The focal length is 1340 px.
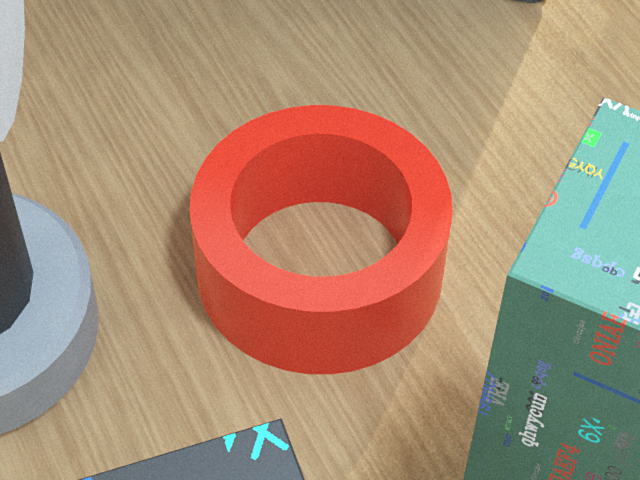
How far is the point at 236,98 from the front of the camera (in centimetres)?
65.9

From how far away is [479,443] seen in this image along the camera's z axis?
0.409 meters

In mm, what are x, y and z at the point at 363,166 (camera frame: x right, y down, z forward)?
(19, -32, 592)

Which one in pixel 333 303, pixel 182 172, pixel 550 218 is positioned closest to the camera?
pixel 550 218

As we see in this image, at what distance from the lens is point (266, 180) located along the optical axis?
1.948 ft

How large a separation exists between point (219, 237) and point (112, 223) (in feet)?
0.275

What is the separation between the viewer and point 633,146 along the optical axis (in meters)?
0.365

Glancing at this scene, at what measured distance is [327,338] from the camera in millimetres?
542

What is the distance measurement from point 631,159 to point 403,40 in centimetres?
33.4

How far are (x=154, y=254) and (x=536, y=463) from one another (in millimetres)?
251

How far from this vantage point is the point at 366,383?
56.3cm

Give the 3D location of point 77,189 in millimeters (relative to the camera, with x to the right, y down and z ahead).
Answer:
(-113, -23, 623)

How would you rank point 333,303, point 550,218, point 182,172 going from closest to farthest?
point 550,218
point 333,303
point 182,172

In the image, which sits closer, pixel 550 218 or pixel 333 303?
pixel 550 218

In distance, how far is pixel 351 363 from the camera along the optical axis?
56.1cm

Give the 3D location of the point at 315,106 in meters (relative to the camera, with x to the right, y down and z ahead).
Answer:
(-0.002, -0.059, 0.591)

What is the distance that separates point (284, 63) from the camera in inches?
26.50

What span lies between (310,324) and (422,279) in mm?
49

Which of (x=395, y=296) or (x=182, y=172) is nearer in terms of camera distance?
(x=395, y=296)

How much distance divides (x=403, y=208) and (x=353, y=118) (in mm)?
45

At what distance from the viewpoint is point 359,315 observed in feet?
1.747
